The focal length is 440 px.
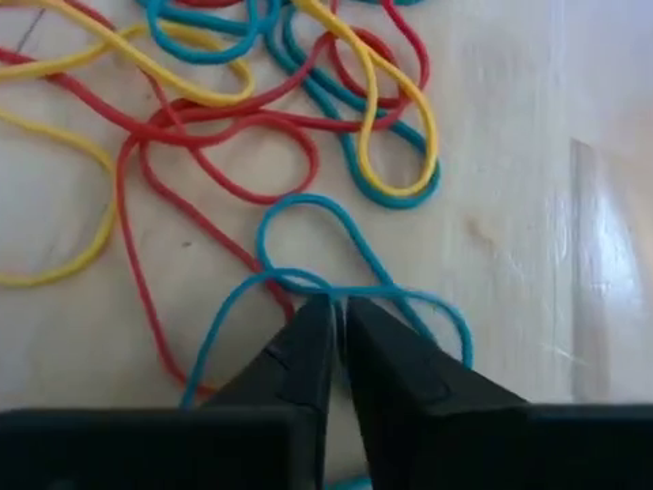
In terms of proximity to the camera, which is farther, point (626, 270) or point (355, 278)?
point (626, 270)

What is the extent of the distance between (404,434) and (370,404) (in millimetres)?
17

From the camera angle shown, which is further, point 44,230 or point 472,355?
point 472,355

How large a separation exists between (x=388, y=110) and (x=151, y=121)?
0.215 feet

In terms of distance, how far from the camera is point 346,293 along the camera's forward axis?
11.0 centimetres

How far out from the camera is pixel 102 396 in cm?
8.8

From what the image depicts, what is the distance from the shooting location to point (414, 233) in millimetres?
122

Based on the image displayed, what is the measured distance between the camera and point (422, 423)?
6.2 centimetres

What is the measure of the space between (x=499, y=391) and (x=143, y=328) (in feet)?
0.232

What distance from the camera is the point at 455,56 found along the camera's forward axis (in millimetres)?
145

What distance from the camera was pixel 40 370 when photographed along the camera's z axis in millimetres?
86

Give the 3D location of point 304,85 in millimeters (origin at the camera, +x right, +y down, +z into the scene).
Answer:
(-6, -45, 123)

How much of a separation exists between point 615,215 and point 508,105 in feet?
0.163

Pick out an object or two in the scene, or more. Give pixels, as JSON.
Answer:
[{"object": "blue rubber band", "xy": [306, 217]}]

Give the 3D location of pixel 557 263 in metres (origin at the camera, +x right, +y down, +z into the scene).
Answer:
(0.068, 0.005, 0.134)

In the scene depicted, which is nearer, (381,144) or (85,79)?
(85,79)

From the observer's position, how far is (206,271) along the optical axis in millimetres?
102

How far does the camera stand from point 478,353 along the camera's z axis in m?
0.118
